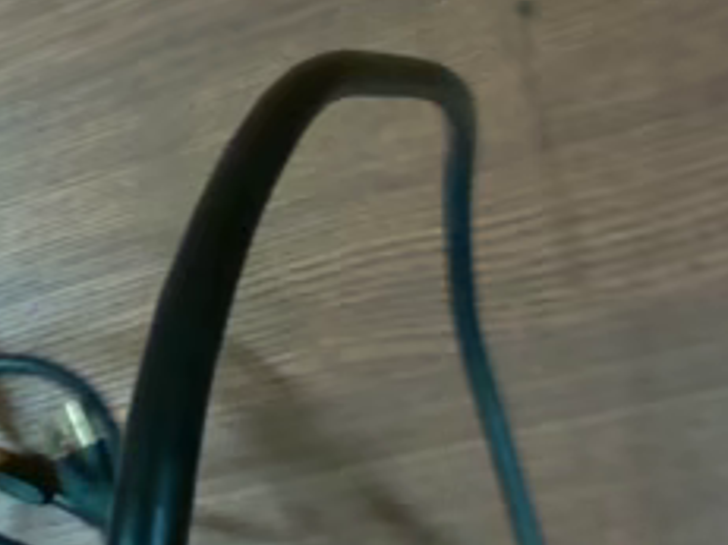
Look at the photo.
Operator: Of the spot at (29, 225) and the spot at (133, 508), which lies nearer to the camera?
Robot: the spot at (133, 508)
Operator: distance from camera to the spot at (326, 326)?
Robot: 301 mm
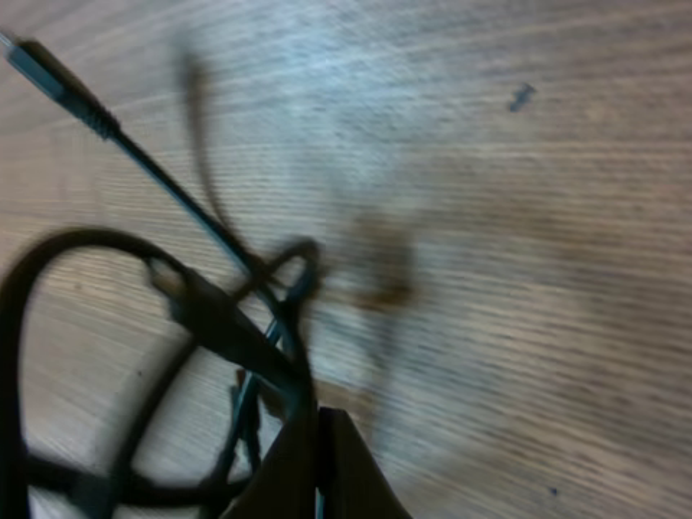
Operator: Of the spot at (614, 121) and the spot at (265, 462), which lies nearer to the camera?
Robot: the spot at (265, 462)
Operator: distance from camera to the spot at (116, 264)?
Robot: 234 mm
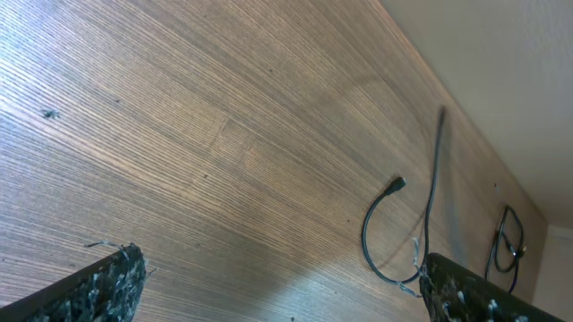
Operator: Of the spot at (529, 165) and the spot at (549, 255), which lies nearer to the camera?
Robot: the spot at (529, 165)
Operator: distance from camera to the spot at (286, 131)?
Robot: 346 mm
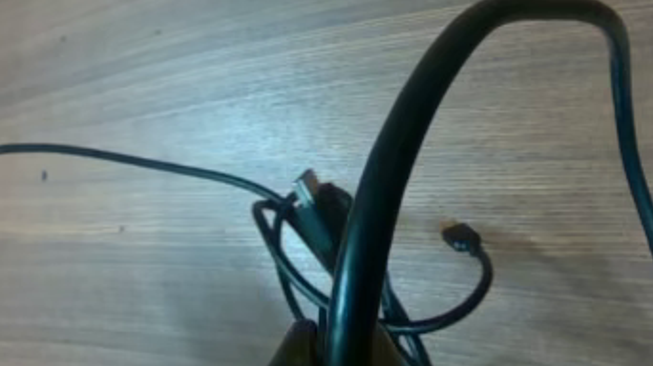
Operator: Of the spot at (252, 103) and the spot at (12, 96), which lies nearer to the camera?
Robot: the spot at (252, 103)
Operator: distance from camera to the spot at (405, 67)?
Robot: 392 mm
